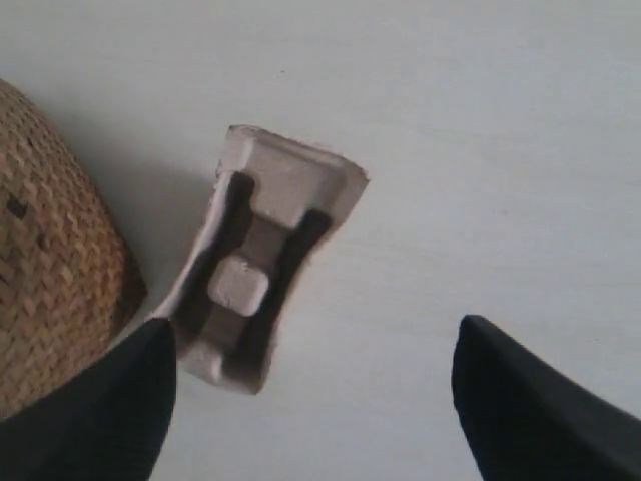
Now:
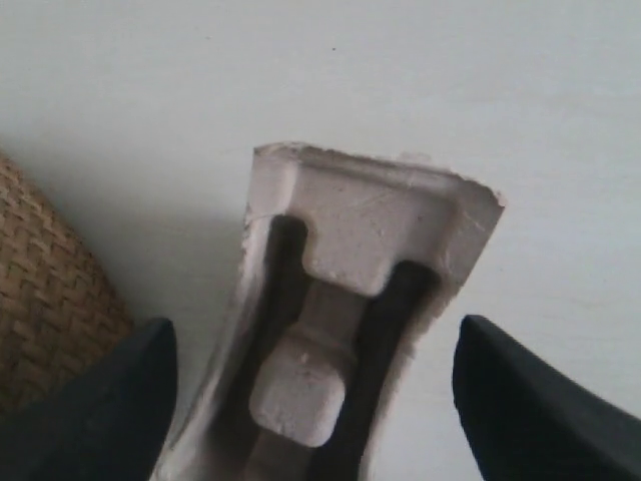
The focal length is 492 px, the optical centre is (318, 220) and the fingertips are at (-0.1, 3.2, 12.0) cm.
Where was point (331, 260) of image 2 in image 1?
[268, 203]
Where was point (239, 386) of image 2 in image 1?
[200, 281]
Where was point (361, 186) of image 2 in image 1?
[290, 160]
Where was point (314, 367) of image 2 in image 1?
[251, 267]
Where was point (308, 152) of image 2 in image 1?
[262, 133]
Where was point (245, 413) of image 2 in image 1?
[204, 295]
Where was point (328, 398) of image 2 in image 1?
[257, 285]
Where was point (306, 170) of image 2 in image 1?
[259, 145]
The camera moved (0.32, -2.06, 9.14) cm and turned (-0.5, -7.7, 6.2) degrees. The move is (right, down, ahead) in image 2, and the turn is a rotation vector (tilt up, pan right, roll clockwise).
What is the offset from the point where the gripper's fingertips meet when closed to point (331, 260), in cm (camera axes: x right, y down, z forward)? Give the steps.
In image 1: (268, 203)
Lens distortion: small
Corrected for the turn = (268, 203) rotated by (0.5, 7.7, -6.2) degrees = (332, 201)
Shift in y = 201 - 260 = -59 px
Pixels from centre = 201 - 220 = -19 px
Depth = (focal length · move down - pixels from centre · move ahead) / shift = (492 · (-2.06) - (-19) · 9.14) / (-59) = (-1013.52 - (-173.66)) / (-59) = -839.86 / (-59) = 14.2 cm
Right of the camera = (x - centre x) · depth / focal length = (331 - 318) · 14.2 / 492 = 0.4 cm
Down from the camera = (y - centre y) · depth / focal length = (260 - 220) · 14.2 / 492 = 1.2 cm
From the fingertips = (right, down, depth) - fingertips = (0.4, 1.2, 14.2) - (-0.1, 3.2, 12.0) = (0.5, -2.0, 2.2) cm
Between the fingers? no
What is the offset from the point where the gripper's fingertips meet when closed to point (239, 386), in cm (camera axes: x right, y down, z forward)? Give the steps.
In image 1: (200, 281)
Lens distortion: small
Corrected for the turn = (200, 281) rotated by (0.5, 7.7, -6.2) degrees = (275, 284)
Shift in y = 284 - 386 = -102 px
Pixels from centre = 284 - 220 = 64 px
Depth = (focal length · move down - pixels from centre · move ahead) / shift = (492 · (-2.06) - 64 · 9.14) / (-102) = (-1013.52 - 584.96) / (-102) = -1598.48 / (-102) = 15.7 cm
Right of the camera = (x - centre x) · depth / focal length = (239 - 318) · 15.7 / 492 = -2.5 cm
Down from the camera = (y - centre y) · depth / focal length = (386 - 220) · 15.7 / 492 = 5.3 cm
From the fingertips = (right, down, depth) - fingertips = (-2.5, 5.3, 15.7) - (-0.1, 3.2, 12.0) = (-2.4, 2.1, 3.7) cm
Between the fingers? no
